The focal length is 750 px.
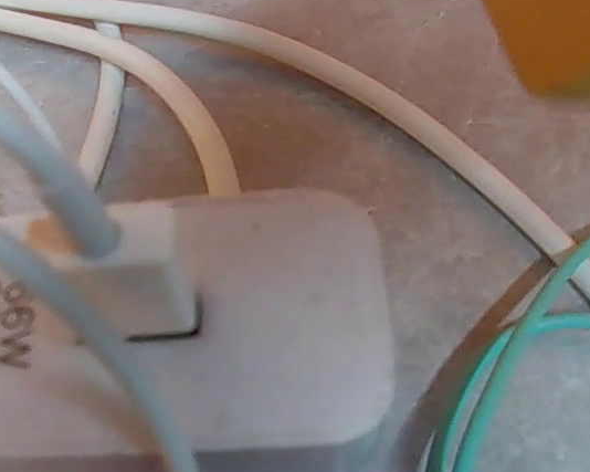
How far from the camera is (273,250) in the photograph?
0.08 metres

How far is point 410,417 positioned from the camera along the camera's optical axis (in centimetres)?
14.8

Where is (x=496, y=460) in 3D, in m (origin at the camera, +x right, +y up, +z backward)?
(0.042, -0.045, -0.143)

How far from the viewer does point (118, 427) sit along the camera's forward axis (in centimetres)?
6.7

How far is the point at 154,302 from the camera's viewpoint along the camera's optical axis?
6.7 centimetres

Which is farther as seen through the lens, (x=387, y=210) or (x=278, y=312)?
(x=387, y=210)

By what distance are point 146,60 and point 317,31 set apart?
0.170 feet

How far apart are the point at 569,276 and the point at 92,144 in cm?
12.1

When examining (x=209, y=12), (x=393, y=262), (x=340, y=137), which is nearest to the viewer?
(x=393, y=262)

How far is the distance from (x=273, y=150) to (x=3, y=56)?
9.5cm

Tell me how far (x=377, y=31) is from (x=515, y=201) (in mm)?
71

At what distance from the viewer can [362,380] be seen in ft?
0.22

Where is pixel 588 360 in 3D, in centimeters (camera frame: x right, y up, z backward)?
(6.5, -2.6, -15.4)

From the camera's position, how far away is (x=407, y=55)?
8.05 inches

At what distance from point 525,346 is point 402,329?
2.7cm

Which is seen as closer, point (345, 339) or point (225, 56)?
point (345, 339)

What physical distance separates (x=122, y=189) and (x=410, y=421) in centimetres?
9.0

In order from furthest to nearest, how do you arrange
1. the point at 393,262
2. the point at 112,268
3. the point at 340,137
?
1. the point at 340,137
2. the point at 393,262
3. the point at 112,268

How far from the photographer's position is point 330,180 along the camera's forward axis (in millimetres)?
181

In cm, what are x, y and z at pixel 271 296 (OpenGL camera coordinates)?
(-0.2, -0.6, -7.3)

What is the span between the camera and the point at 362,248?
7.6 cm

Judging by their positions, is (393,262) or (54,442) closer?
(54,442)

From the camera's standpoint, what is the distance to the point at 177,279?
0.07 meters
